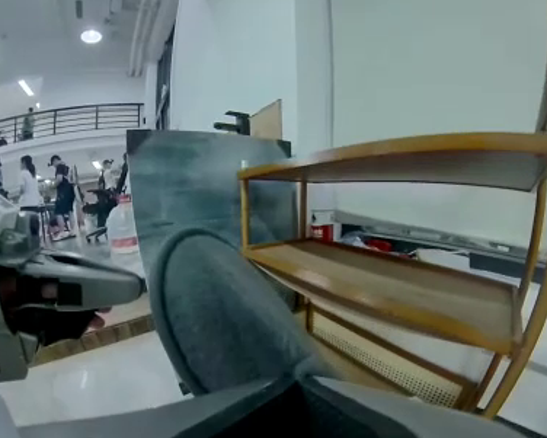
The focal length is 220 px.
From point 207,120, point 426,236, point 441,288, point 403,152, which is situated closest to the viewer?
point 403,152

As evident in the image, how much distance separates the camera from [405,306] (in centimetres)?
23.4

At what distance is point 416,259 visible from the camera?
47.7 centimetres

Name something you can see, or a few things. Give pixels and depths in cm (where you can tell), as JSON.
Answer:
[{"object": "rack", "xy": [412, 283], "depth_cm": 37.2}, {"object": "slipper", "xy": [218, 316]}]

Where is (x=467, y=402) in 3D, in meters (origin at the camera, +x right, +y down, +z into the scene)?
(0.464, 0.413, 0.284)

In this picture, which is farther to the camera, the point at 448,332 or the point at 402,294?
the point at 402,294

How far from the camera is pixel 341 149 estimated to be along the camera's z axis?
0.327 meters

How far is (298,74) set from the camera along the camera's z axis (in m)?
0.800

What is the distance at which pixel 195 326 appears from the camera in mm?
107

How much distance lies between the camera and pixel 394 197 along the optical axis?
68.0 cm

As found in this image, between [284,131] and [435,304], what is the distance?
31.27 inches

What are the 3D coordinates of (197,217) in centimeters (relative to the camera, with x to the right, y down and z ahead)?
(-21.2, -0.8, 60.8)

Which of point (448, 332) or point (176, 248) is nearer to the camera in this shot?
point (176, 248)

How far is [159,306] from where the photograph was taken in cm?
11.1

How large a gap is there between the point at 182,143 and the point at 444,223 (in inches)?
30.53

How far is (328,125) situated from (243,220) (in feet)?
1.783

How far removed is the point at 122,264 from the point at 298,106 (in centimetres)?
133.4

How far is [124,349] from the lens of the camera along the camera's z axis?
2.649ft
